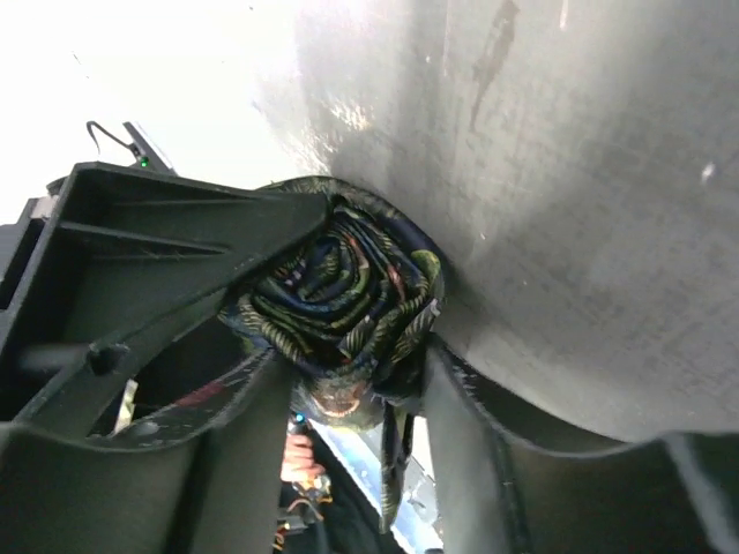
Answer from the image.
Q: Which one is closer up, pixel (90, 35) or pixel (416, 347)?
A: pixel (416, 347)
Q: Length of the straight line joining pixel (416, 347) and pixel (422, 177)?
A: around 5.1 centimetres
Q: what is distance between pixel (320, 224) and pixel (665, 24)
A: around 10.0 centimetres
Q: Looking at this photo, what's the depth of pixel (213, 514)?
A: around 6.7 centimetres
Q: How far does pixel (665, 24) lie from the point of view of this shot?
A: around 5.4 centimetres
